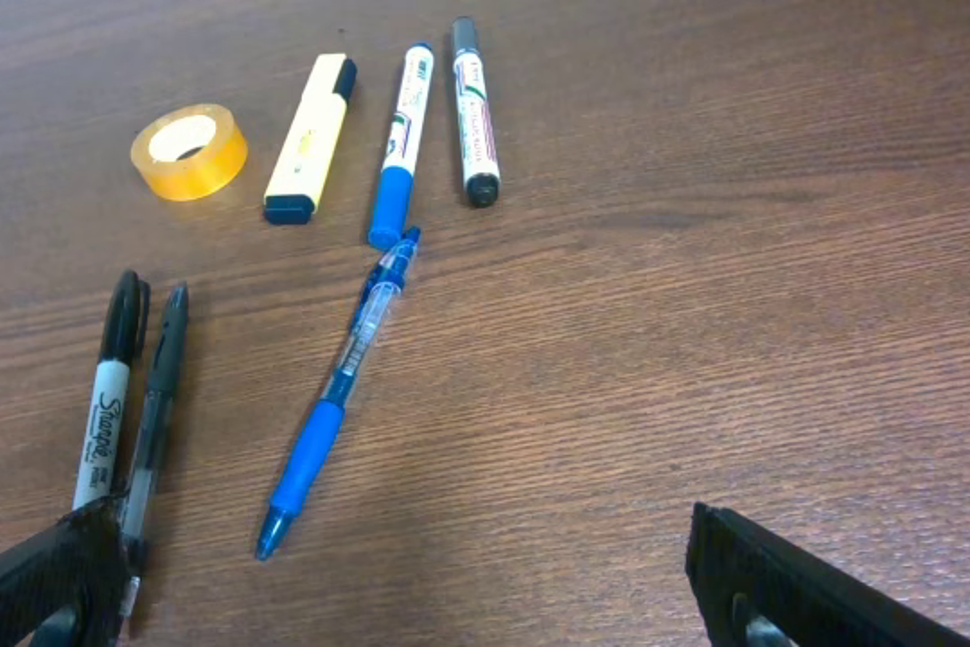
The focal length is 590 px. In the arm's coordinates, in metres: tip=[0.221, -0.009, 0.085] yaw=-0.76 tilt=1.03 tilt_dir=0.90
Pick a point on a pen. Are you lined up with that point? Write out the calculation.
Pen: pixel (387, 277)
Spot straight below the gripper: (463, 617)
Error right in the picture ~ -0.024 m
Error up in the picture ~ 0.124 m
Picture right, in the arm's axes = (cos(yaw), sin(yaw)) = (cos(-0.76), sin(-0.76)) = (0.725, -0.689)
Picture up, in the arm's axes = (-sin(yaw), cos(yaw)) = (0.689, 0.725)
Move = error right * picture right + error up * picture up = -0.024 * (0.725, -0.689) + 0.124 * (0.689, 0.725) = (0.068, 0.106) m
Target = tip + move = (0.221, -0.009) + (0.068, 0.106) = (0.289, 0.097) m
Length of the move = sqrt(0.068**2 + 0.106**2) = 0.126 m
Lined up (within 0.02 m)? 0.126 >= 0.02, so no
